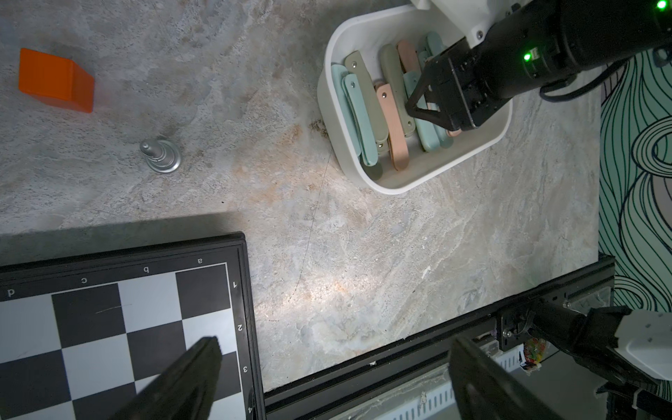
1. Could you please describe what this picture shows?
A robot arm's black gripper reaches into a white bin of pastel-coloured folding items on a grey stone-patterned table, with an orange block, a silver chess piece and part of a checkered board nearby.
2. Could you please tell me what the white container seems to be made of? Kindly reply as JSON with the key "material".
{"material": "plastic"}
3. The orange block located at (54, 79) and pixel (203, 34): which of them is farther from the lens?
Pixel (203, 34).
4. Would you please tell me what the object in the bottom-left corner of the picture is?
It is a black and white chessboard.
